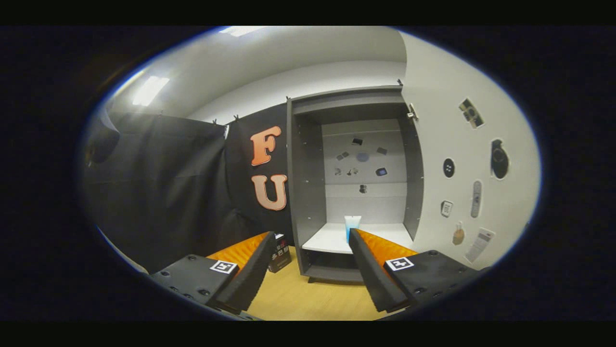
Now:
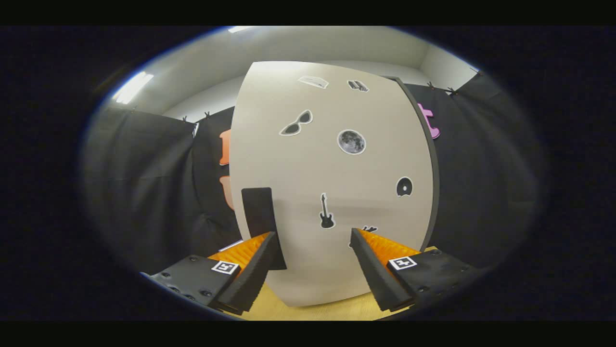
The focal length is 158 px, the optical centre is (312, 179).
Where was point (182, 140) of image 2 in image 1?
[215, 142]
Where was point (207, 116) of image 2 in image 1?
[237, 119]
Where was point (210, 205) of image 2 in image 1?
[241, 201]
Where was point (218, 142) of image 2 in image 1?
[250, 144]
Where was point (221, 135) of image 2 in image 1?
[252, 137]
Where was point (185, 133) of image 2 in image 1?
[217, 135]
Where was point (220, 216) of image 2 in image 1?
[250, 211]
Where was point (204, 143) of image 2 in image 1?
[235, 144]
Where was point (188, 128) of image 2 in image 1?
[219, 130]
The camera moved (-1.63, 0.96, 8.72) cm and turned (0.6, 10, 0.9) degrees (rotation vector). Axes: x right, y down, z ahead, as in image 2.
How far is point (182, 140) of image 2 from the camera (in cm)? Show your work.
Same point in image 1: (215, 142)
Lens distortion: too large to triangulate
Depth ≈ 91.5 cm
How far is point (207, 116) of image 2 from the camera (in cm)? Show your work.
Same point in image 1: (237, 119)
Lens distortion: too large to triangulate
Depth ≈ 106.1 cm
